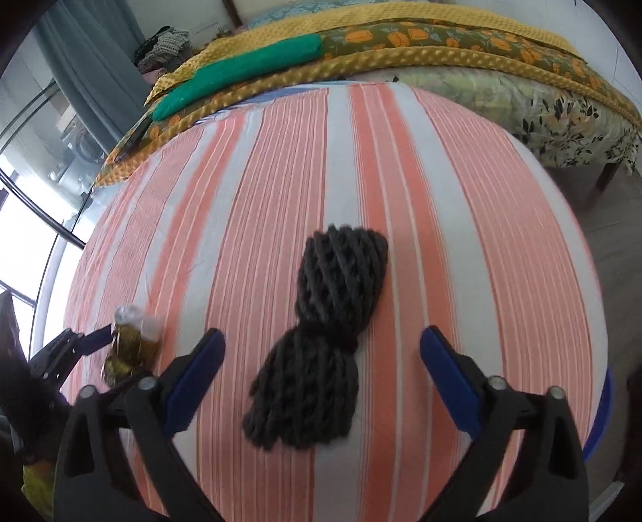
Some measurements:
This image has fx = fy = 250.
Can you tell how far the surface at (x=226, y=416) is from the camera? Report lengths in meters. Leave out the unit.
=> 0.130
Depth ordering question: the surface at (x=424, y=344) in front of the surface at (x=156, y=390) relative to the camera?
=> no
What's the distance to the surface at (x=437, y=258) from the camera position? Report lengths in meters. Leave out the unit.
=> 0.144
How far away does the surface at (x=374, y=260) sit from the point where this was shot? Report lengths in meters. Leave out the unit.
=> 0.121
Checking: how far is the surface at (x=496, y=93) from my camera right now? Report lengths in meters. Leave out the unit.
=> 0.295
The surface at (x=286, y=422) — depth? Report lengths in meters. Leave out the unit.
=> 0.095
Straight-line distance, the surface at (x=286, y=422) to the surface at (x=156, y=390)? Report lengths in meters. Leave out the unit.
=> 0.060
